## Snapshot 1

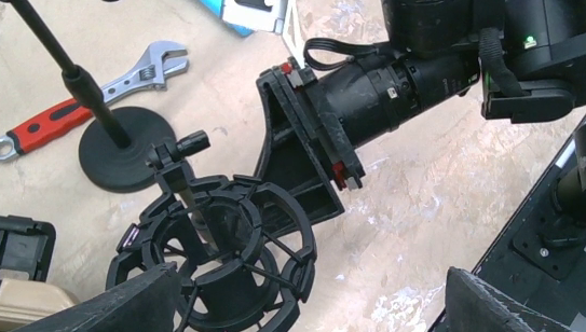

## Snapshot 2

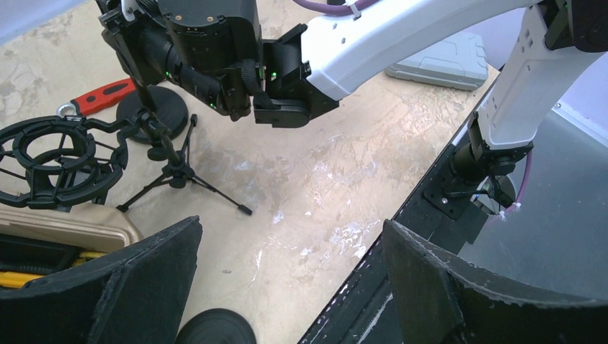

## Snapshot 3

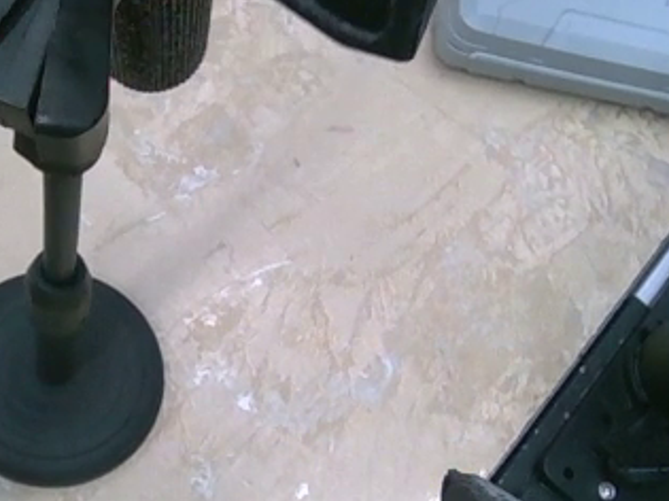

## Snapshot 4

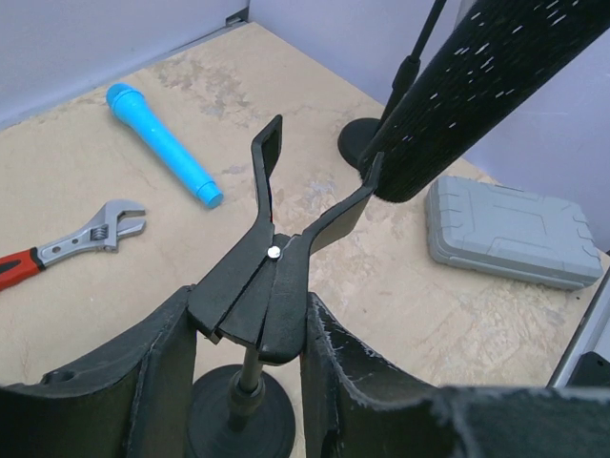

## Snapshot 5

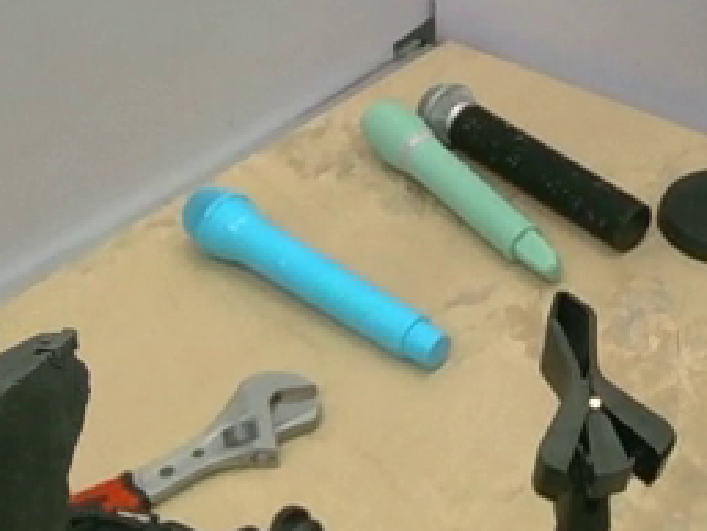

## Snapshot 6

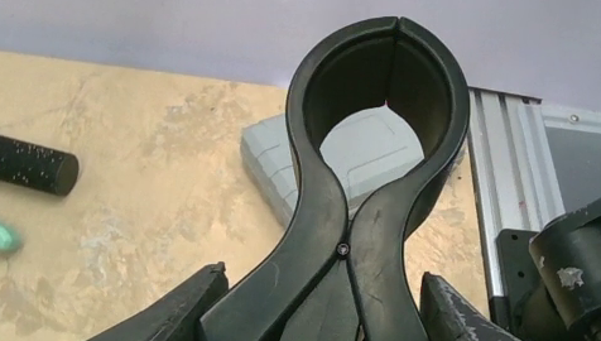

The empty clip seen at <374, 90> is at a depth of 15.8 cm.
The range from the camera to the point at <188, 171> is 53.4 cm.
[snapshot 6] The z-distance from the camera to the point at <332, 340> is 11.4 cm.
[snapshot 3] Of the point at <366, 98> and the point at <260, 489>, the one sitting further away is the point at <366, 98>.
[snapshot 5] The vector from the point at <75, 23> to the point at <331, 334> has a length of 28.7 cm.
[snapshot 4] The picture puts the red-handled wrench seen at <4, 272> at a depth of 39.9 cm.
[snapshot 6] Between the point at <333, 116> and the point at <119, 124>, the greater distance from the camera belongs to the point at <119, 124>.
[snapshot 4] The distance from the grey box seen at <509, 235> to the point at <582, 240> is 9.5 cm.
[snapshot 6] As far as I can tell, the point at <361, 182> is 48.3 cm from the camera.
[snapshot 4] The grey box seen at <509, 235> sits 50.9 cm from the camera.
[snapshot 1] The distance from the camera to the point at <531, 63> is 28.1 cm.
